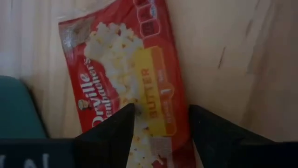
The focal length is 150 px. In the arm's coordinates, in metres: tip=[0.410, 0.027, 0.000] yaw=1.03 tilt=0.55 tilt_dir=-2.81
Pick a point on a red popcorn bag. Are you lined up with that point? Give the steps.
Red popcorn bag: at (125, 84)
Spot straight below the gripper: (164, 111)
Error right in the image: about -0.028 m
Error up in the image: about 0.020 m
Image right, in the arm's axes = (cos(yaw), sin(yaw)) = (cos(1.03), sin(1.03)) = (0.515, 0.857)
Image up, in the arm's axes = (-sin(yaw), cos(yaw)) = (-0.857, 0.515)
Move = error right * image right + error up * image up = -0.028 * (0.515, 0.857) + 0.020 * (-0.857, 0.515) = (-0.032, -0.014) m
Goal = tip + move = (0.410, 0.027) + (-0.032, -0.014) = (0.378, 0.013) m
Length of the move = sqrt((-0.032)^2 + (-0.014)^2) = 0.035 m
Lined up (within 0.02 m)? 0.035 >= 0.02, so no
